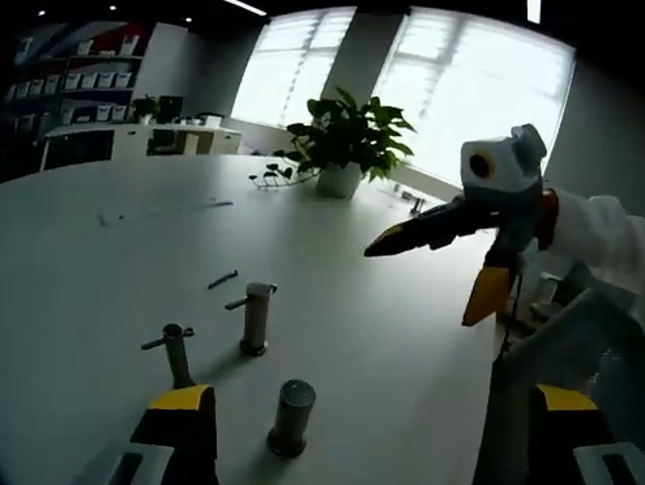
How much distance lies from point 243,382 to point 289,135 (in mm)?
3292

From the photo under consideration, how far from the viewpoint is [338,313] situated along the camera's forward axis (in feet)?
1.034

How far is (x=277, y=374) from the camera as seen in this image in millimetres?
212

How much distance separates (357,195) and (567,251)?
2.766ft

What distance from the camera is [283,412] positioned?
12.8cm

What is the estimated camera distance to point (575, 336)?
18.8cm

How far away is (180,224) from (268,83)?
11.883ft

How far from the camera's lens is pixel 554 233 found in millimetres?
203

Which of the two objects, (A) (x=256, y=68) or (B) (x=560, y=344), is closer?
(B) (x=560, y=344)

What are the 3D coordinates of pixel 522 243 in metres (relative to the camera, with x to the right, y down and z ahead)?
(0.148, -0.003, 0.167)

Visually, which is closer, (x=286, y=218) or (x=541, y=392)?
(x=541, y=392)

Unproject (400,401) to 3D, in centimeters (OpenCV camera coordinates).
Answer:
(6.5, 14.0, 20.7)

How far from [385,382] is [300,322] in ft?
0.354

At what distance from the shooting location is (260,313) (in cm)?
21.1

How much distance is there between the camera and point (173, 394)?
8.4 centimetres

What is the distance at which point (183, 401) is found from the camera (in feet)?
0.260

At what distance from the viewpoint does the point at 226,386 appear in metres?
0.186

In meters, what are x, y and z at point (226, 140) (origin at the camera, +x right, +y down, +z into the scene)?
(-1.130, -1.174, 2.907)

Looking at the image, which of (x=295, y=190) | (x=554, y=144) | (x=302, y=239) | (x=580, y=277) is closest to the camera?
(x=302, y=239)

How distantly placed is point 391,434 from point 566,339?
21.9 cm

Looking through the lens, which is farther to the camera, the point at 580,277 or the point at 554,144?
the point at 554,144

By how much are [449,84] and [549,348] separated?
8.289 ft

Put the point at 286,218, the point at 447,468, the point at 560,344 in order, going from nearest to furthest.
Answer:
the point at 447,468 < the point at 560,344 < the point at 286,218
